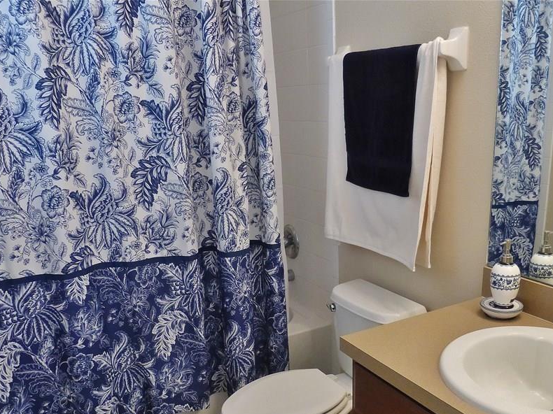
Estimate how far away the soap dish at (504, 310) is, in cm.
150.5
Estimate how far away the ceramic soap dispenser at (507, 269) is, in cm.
146.4
